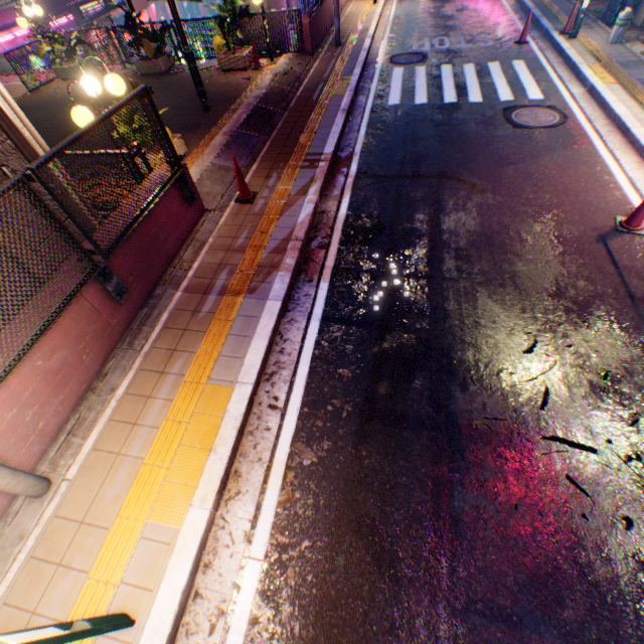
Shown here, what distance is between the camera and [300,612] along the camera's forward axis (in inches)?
111

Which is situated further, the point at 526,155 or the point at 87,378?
the point at 526,155

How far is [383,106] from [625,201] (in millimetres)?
6514

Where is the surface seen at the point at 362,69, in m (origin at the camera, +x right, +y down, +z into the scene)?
(1.41, -8.72, 11.14)

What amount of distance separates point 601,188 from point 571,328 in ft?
12.0

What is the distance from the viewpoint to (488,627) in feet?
8.72

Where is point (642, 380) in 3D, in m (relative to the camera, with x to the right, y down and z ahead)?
(3.75, 0.69, 3.77)

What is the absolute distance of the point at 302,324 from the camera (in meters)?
4.74

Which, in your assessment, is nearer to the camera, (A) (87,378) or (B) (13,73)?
(A) (87,378)

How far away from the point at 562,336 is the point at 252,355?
409 cm

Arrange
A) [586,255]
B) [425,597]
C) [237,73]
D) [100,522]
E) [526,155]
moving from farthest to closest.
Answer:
[237,73], [526,155], [586,255], [100,522], [425,597]

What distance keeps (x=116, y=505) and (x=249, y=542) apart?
1.43m

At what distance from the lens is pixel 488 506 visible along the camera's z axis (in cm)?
317

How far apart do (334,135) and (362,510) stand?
26.4 ft

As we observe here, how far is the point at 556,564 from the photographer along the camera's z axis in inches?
112

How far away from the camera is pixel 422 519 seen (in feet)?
10.3

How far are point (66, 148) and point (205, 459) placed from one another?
11.9 feet

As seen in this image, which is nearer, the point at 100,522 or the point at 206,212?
the point at 100,522

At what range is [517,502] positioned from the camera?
3.16 metres

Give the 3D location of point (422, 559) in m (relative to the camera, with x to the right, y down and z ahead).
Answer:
(0.92, 2.19, 2.96)

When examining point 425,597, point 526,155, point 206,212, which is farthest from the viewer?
point 526,155

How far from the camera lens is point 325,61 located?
11.7m

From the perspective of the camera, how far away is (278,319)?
184 inches
